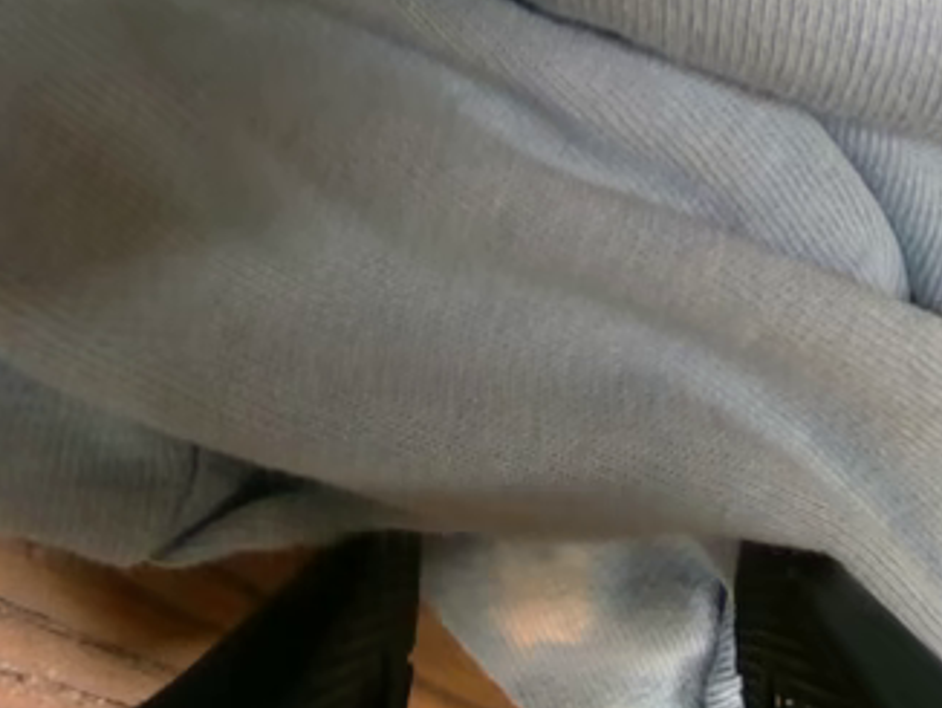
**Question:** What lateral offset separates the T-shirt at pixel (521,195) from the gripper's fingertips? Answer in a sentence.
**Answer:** For the fingers to line up with the T-shirt at pixel (521,195), the hand should shift 5 mm to the left.

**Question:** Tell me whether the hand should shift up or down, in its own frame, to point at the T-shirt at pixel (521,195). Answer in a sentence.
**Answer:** In the gripper frame, the vertical direction toward the T-shirt at pixel (521,195) is up.

